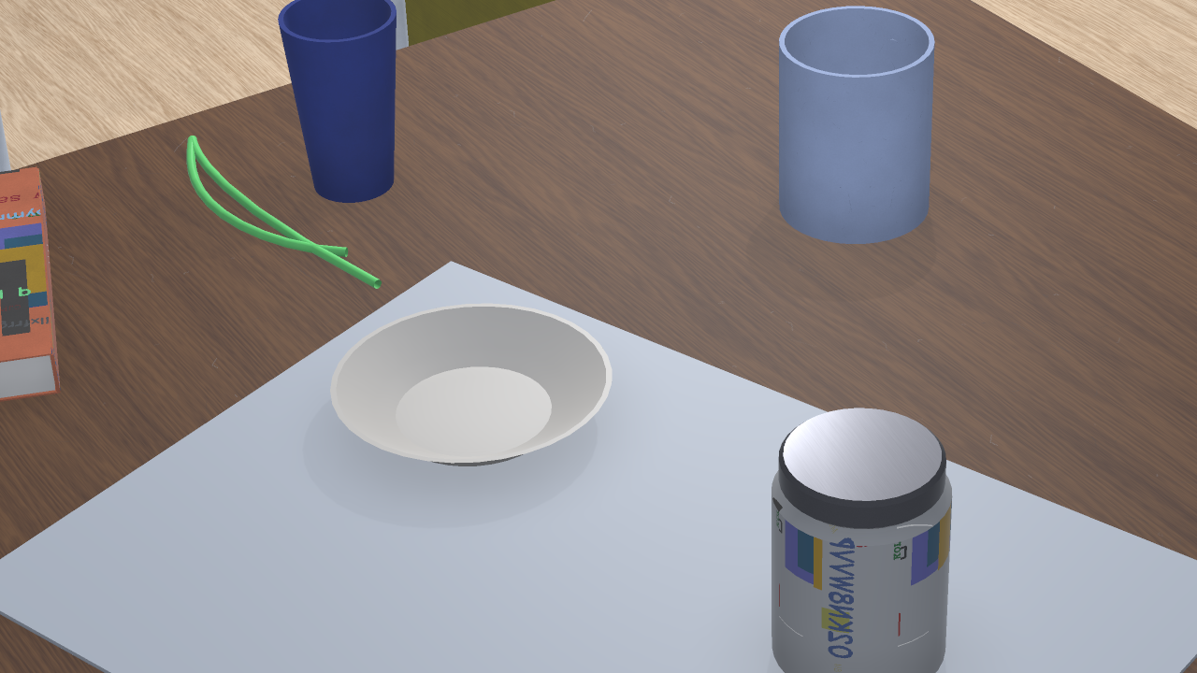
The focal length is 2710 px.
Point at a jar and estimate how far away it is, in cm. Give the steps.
Location: (860, 546)
Edges: (771, 540), (949, 540)
Size in pixels = 949 - 771 = 178 px
Physical size ≈ 7.6 cm
Depth = focal length * physical size / size in pixels = 2710 * 7.6 / 178 = 115.7 cm
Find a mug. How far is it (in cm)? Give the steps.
Location: (855, 123)
Edges: (779, 124), (930, 124)
Size in pixels = 930 - 779 = 151 px
Physical size ≈ 8.4 cm
Depth = focal length * physical size / size in pixels = 2710 * 8.4 / 151 = 150.8 cm
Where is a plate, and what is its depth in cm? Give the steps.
Location: (470, 383)
Edges: (331, 385), (610, 385)
Size in pixels = 610 - 331 = 279 px
Physical size ≈ 14.3 cm
Depth = focal length * physical size / size in pixels = 2710 * 14.3 / 279 = 138.9 cm
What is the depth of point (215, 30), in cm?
316.0
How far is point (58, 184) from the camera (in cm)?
161.9
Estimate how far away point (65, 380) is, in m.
1.443
